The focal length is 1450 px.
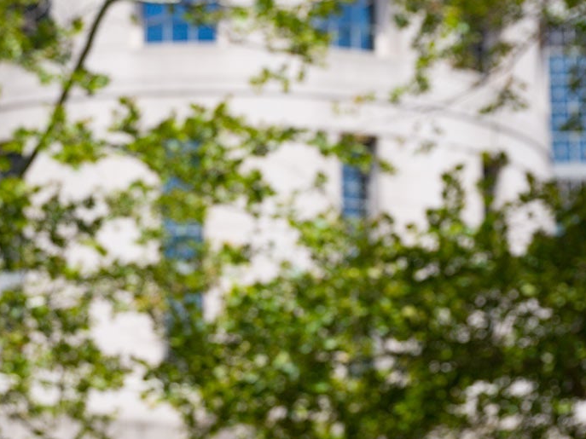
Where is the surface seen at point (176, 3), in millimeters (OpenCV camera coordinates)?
(-1261, -2324, 15638)

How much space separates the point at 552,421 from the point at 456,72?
56.7ft

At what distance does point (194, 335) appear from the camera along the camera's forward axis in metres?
15.4

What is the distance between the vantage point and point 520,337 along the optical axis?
49.9 feet

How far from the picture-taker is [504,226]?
51.1ft

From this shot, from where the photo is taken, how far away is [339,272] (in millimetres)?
15941

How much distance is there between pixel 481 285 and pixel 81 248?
14.9 metres

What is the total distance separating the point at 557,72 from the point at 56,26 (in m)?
26.0

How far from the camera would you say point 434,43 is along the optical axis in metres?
17.1

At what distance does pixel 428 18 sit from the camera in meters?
17.1

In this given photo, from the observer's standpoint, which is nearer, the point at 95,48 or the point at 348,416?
the point at 348,416

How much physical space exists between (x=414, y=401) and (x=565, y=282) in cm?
201

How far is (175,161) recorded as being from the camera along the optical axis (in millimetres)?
14379

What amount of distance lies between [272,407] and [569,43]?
661cm

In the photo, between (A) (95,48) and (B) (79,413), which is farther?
(A) (95,48)

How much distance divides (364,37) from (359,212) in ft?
14.4

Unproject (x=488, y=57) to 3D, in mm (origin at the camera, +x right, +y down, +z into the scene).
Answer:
(2461, -2050, 18745)

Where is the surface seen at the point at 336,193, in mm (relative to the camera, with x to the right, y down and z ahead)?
(883, -540, 30028)

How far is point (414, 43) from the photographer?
57.9 feet

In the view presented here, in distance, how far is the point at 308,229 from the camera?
1619cm
